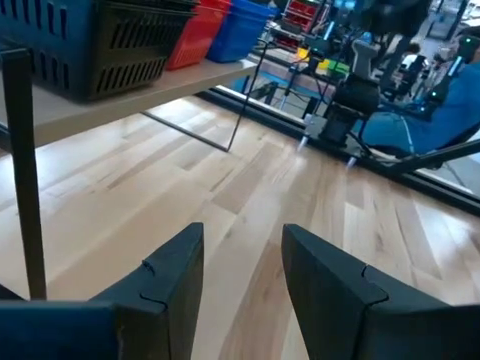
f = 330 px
(1) wrist view, how much up or down to line the jaws with the black basket @ [100, 43]? Round it.
Solution: 7 cm up.
(2) wrist view, how much up or down to line the jaws with the blue basket @ [244, 21]? Round it.
Solution: 10 cm up.
(3) wrist view, how much up or down to line the jaws with the red basket @ [182, 58]? Round it.
Solution: 6 cm up.
(4) Test item: indicate whether the red basket @ [182, 58] is located left or right of the gripper.
Solution: Left.
(5) What is the lateral distance, with direction, from the gripper tips to the black basket @ [100, 43]? Round it.
Solution: 7 cm to the left.
(6) Still short of the black basket @ [100, 43] after the jaws advance 10 cm straight ahead?
Solution: No.
(7) Moving forward 10 cm along where it's aimed, does the hand stay short of the red basket @ [182, 58]?
Solution: Yes.
(8) How far forward along the gripper's axis does the blue basket @ [244, 21] sit relative to the gripper's fingertips? Round it.
Solution: 32 cm.
